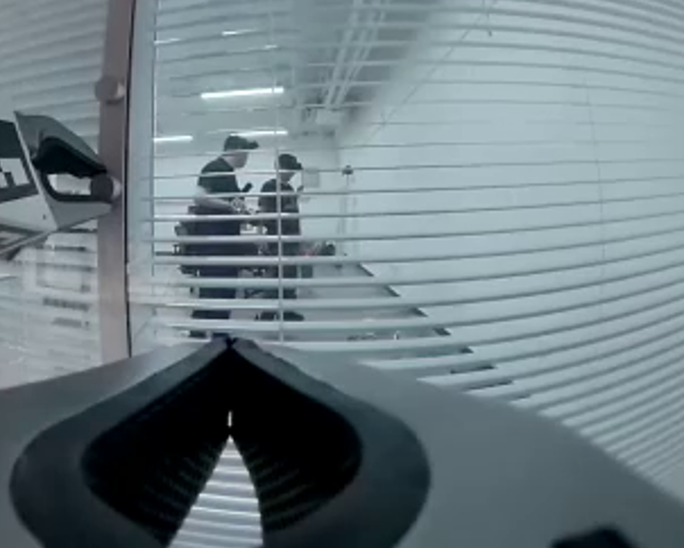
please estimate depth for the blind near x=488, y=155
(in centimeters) 34.4
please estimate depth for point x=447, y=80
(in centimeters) 32.6
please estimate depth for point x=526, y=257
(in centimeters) 36.8
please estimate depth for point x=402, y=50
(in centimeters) 31.4
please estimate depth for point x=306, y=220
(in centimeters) 33.2
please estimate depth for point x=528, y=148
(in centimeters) 34.9
